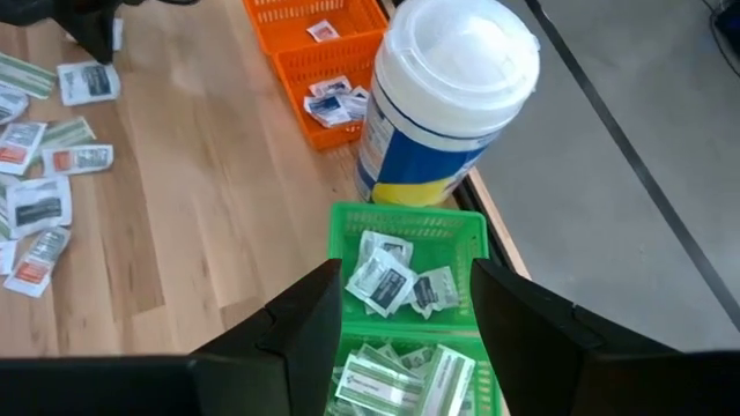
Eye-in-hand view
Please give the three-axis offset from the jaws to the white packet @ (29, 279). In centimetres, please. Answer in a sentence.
It's 32.3 cm left, 12.3 cm down and 19.2 cm forward.
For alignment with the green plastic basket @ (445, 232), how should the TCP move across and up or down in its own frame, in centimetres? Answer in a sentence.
In the gripper's own frame, pointing the fingers straight at the green plastic basket @ (445, 232) calls for a shift of 6.4 cm right and 11.0 cm down.
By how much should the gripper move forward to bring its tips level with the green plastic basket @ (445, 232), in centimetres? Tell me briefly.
26.7 cm or so.
